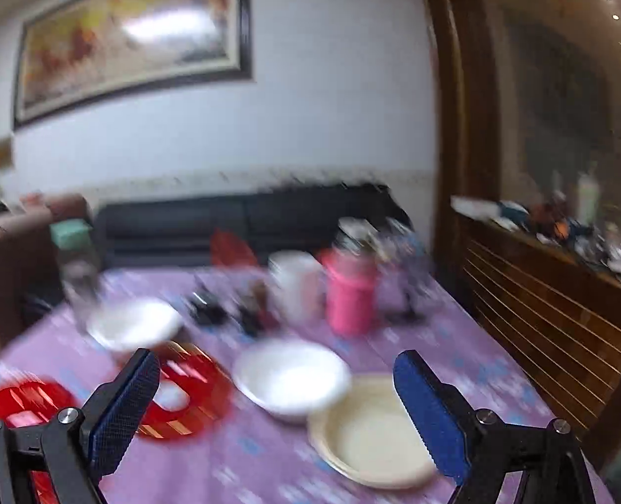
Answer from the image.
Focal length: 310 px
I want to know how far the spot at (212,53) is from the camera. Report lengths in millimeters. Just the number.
1493
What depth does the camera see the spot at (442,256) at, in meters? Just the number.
1.694
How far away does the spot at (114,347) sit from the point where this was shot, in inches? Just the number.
14.0
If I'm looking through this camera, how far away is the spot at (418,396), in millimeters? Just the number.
87
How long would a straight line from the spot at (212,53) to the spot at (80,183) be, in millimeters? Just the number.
1223
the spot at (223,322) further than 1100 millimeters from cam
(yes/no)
No
